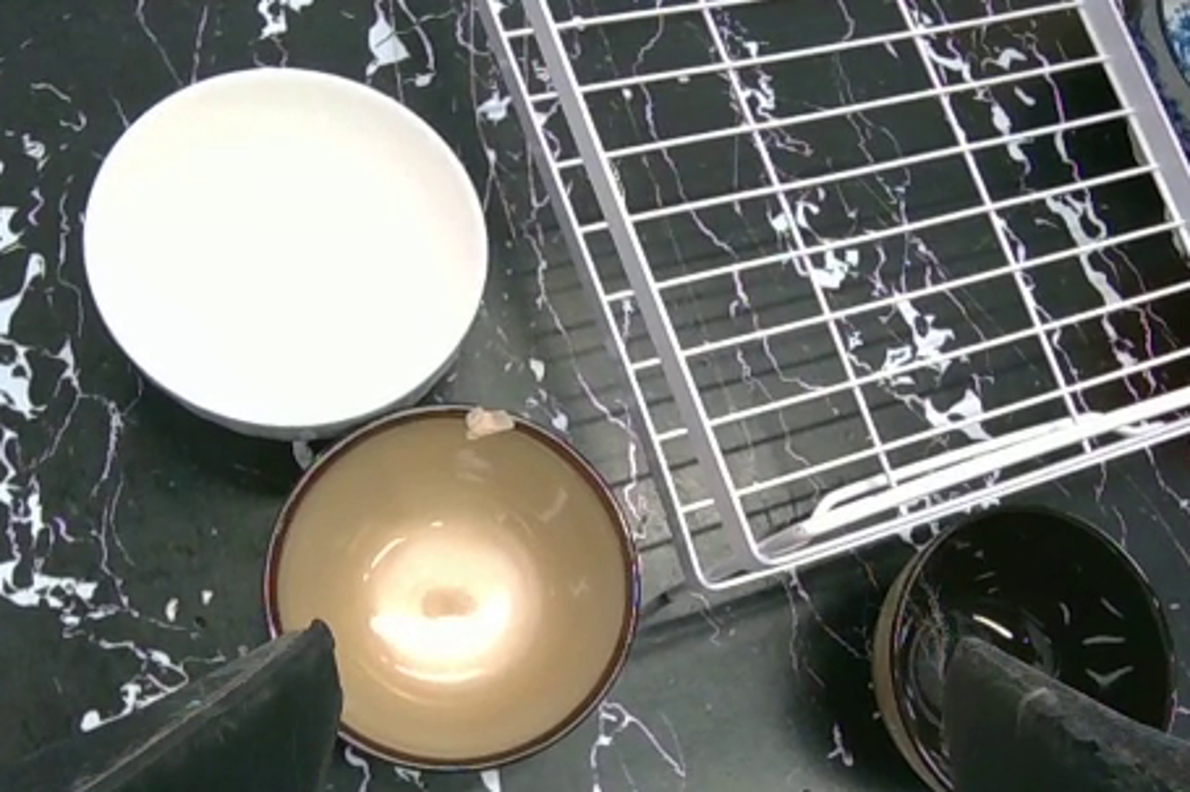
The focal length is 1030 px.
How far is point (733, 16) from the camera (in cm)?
44.2
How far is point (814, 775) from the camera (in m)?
0.387
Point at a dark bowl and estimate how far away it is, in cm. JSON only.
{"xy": [1018, 578], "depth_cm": 39.3}
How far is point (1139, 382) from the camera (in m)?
0.458
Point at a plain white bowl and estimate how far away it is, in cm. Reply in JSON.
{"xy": [286, 231], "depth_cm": 31.2}
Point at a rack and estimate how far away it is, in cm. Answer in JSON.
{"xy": [903, 257], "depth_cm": 44.0}
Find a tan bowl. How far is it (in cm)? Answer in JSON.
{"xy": [466, 563], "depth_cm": 35.5}
